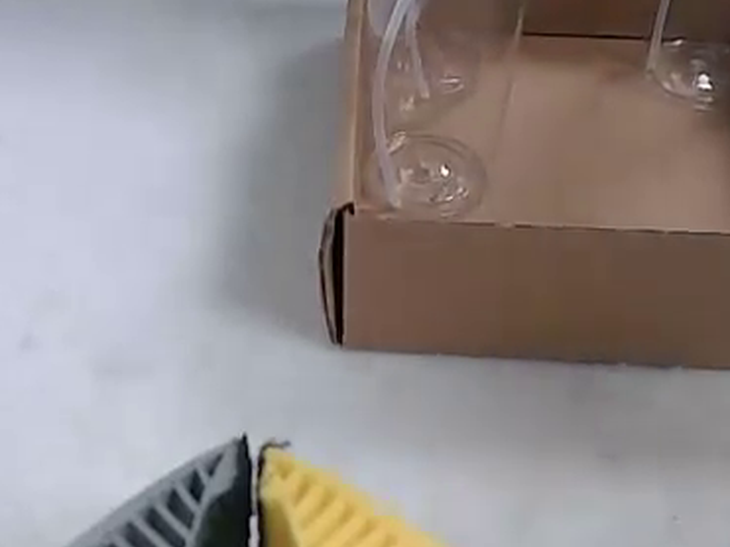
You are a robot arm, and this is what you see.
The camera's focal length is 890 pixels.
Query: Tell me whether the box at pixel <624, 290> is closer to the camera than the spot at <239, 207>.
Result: yes
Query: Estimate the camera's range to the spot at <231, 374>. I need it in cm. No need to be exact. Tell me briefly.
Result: The z-distance from the camera to the spot at <231, 374> is 29 cm.
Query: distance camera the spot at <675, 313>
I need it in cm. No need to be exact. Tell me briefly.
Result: Measured from the camera, the spot at <675, 313> is 27 cm away.
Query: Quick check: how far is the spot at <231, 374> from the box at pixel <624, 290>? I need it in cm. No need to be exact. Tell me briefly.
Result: The straight-line distance between the spot at <231, 374> and the box at pixel <624, 290> is 12 cm.
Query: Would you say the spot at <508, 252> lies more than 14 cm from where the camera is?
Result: yes
